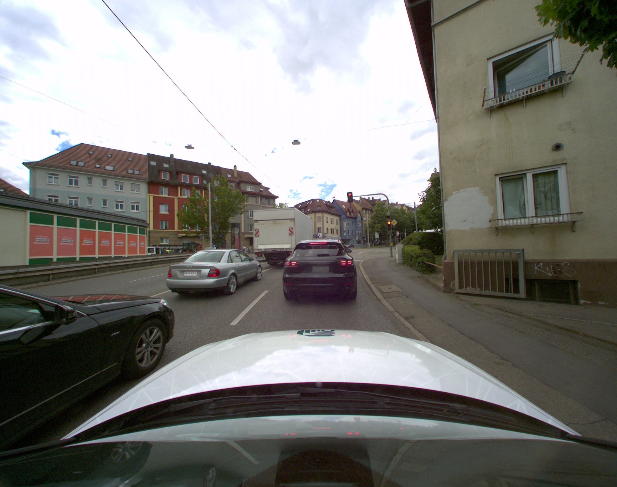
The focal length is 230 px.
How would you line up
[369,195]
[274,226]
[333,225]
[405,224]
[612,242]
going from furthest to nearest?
[333,225]
[405,224]
[369,195]
[274,226]
[612,242]

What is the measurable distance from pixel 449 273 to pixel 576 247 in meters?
2.45

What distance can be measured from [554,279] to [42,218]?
65.7 feet

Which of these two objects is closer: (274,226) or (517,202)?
(517,202)

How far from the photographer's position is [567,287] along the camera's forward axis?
511cm

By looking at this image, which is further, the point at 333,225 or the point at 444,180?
the point at 333,225

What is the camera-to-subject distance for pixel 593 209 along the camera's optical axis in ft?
15.9

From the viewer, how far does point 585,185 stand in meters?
4.92

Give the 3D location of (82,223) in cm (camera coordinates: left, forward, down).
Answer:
(1354, 1355, -108)

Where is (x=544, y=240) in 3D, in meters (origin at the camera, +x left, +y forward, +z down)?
(-5.28, 5.25, -0.04)

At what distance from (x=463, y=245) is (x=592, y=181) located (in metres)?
2.64

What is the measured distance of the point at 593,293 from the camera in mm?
4754

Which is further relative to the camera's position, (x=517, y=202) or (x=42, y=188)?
(x=42, y=188)

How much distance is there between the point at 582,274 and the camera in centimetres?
485

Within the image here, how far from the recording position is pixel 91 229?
14007mm

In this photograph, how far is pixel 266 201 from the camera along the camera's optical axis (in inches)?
2282

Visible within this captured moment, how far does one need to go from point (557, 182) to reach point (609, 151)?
895 mm

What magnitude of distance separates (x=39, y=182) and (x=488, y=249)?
180 ft

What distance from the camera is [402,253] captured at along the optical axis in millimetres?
12285

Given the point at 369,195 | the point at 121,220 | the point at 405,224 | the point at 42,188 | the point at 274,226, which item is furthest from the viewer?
the point at 405,224

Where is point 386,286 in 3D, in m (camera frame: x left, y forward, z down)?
(-2.32, 7.22, 1.36)

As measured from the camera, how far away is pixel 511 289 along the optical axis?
225 inches

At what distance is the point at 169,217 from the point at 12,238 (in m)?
37.6
